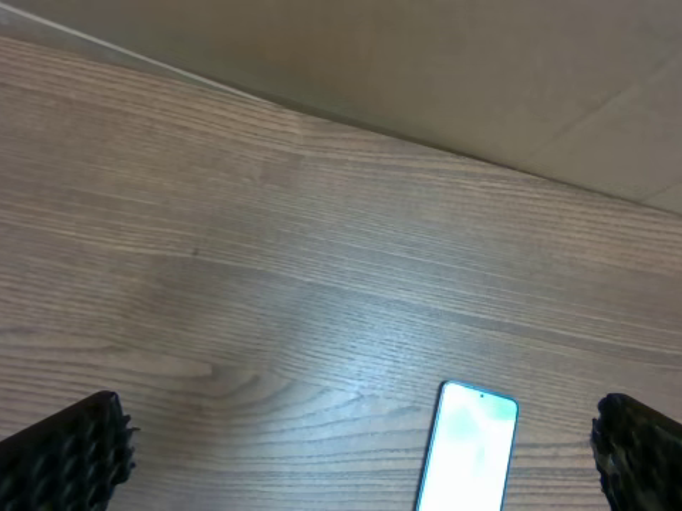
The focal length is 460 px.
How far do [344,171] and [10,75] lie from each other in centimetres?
31.6

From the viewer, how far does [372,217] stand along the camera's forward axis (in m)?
0.45

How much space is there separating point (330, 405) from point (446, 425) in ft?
0.35

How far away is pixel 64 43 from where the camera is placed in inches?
16.97

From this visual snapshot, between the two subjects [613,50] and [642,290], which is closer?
[613,50]

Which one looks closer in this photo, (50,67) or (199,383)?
(199,383)

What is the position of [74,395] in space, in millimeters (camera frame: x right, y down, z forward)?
(-214, 112, 372)

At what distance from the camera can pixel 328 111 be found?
0.45m

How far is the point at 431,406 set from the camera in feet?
1.36

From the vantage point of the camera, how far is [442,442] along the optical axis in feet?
1.32

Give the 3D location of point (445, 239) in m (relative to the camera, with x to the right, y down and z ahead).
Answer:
(0.103, -0.016, 0.454)

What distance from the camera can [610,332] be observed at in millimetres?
462

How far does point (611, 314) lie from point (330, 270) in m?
0.29

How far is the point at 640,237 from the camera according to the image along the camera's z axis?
493mm

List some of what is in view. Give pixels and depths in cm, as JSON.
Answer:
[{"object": "phone", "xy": [471, 447], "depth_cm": 40.6}]

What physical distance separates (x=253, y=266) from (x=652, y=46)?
339 mm

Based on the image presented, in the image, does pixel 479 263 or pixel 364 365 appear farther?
pixel 479 263

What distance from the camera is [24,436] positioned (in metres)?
0.07
